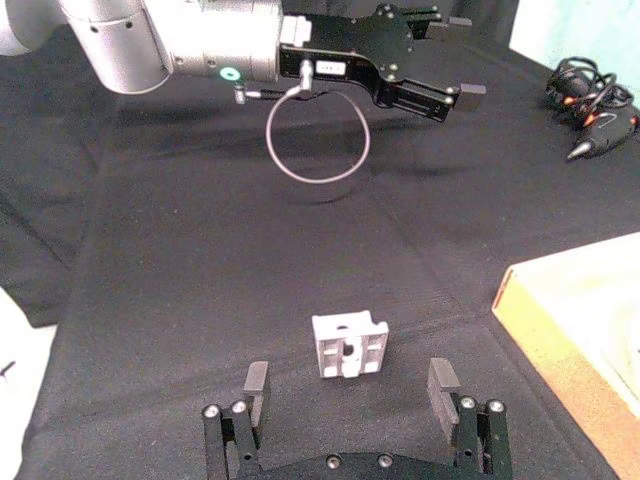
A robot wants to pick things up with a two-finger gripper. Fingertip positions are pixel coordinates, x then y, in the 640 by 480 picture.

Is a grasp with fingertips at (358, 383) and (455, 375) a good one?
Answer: No

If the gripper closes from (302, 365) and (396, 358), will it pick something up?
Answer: Yes

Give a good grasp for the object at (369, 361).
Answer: [[302, 387], [392, 338]]

